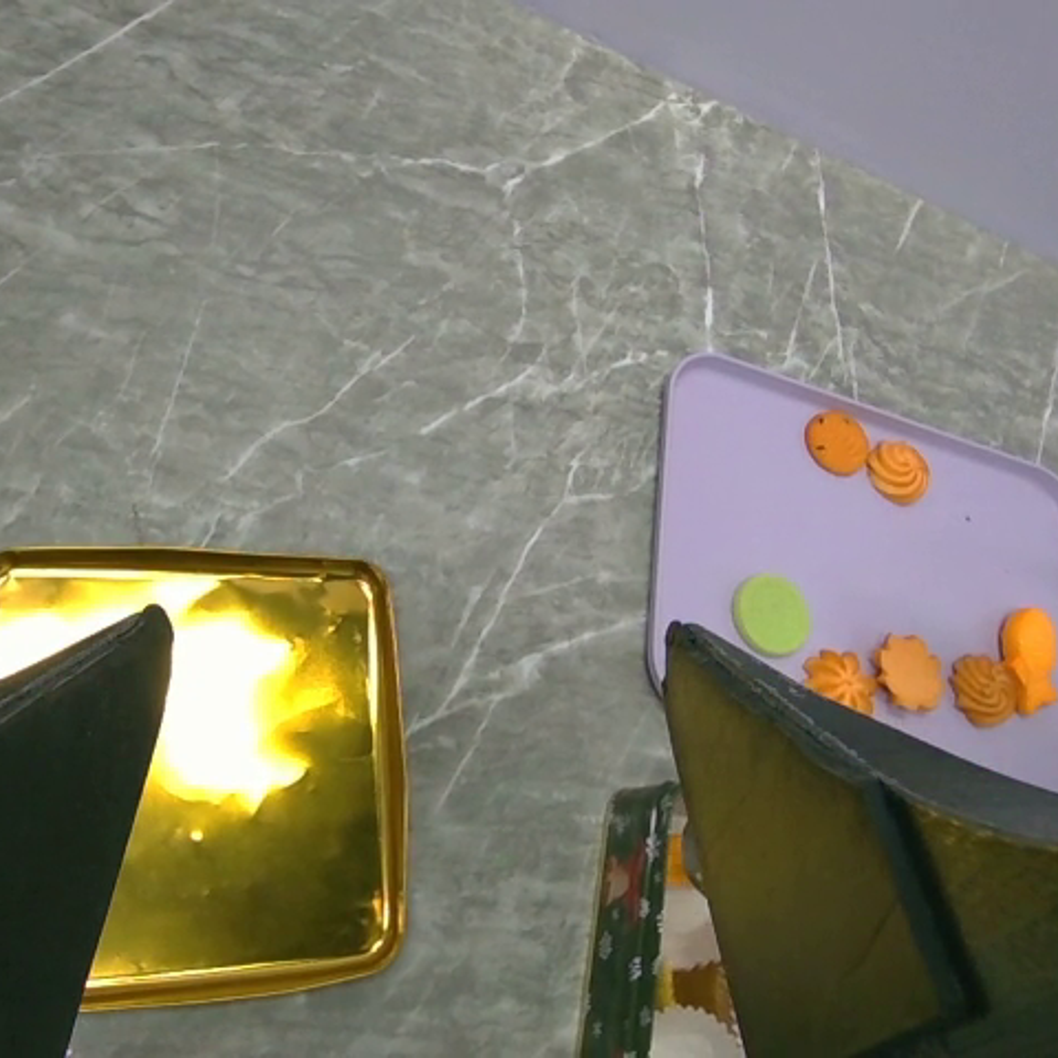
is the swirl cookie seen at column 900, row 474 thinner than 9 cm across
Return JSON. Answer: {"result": true}
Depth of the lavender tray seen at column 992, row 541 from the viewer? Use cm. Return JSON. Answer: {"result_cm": 54.0}
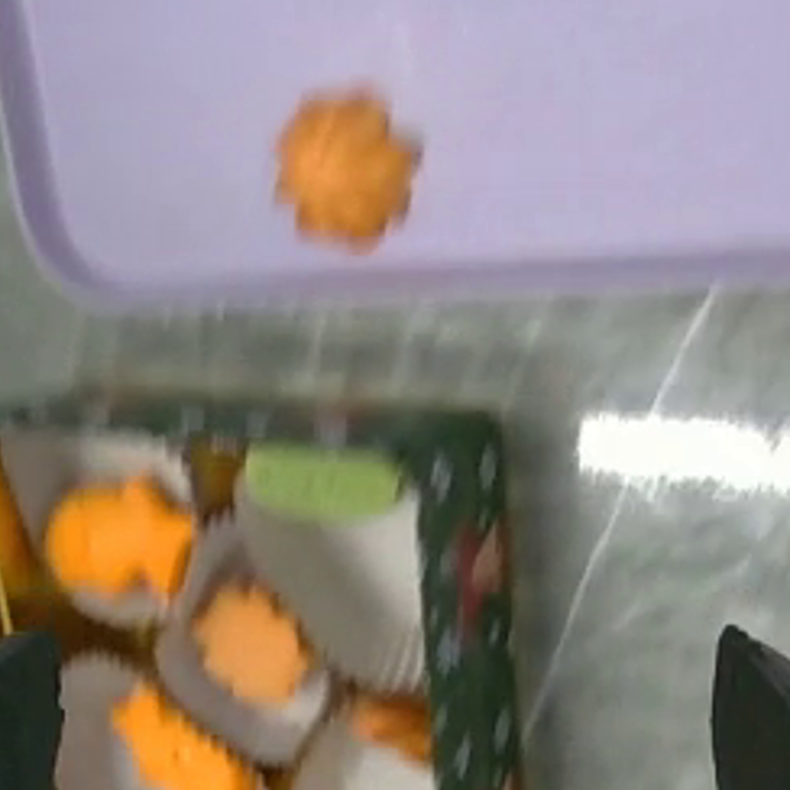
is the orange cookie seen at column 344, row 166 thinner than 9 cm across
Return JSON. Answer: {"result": true}
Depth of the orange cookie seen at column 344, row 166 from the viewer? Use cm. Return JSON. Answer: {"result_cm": 34.6}
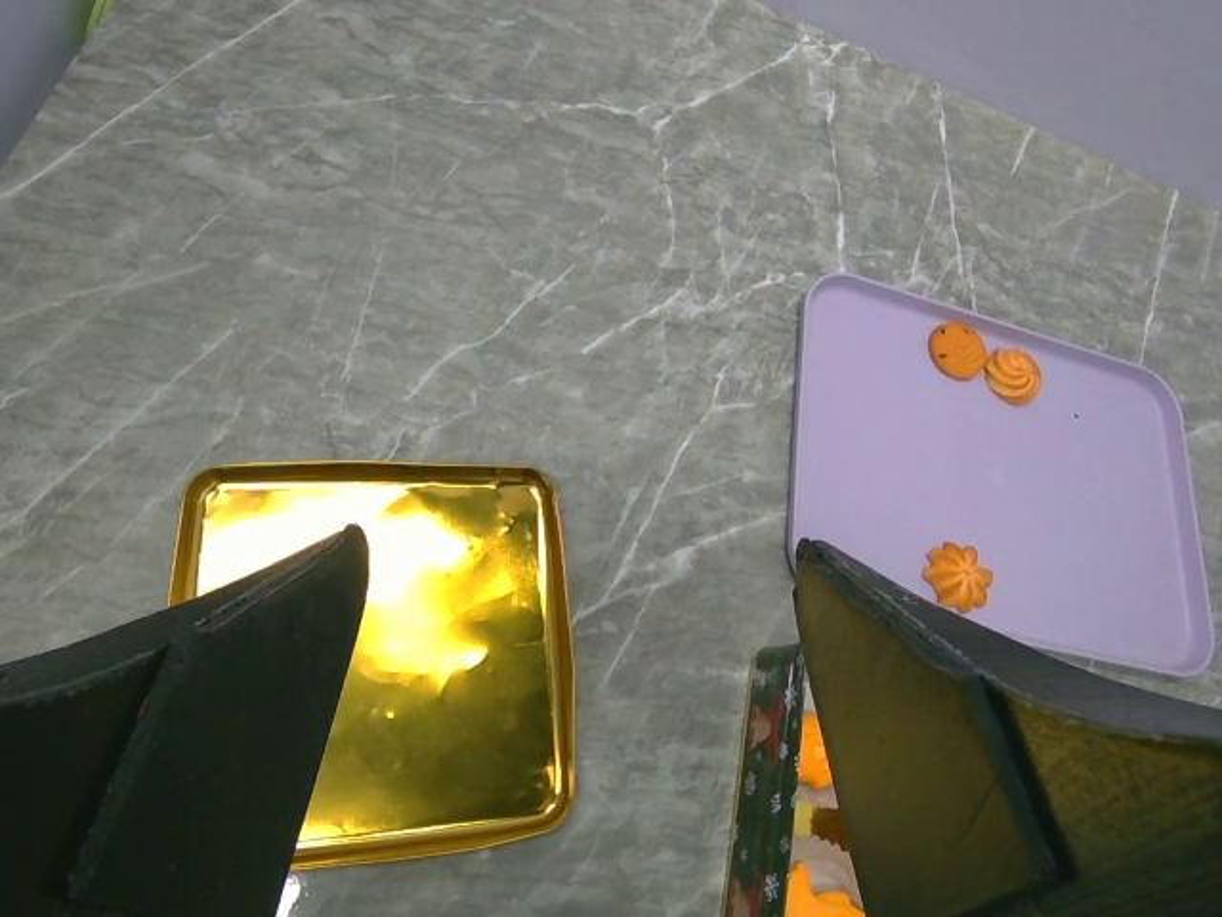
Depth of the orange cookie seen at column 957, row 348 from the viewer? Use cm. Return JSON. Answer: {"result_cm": 50.2}
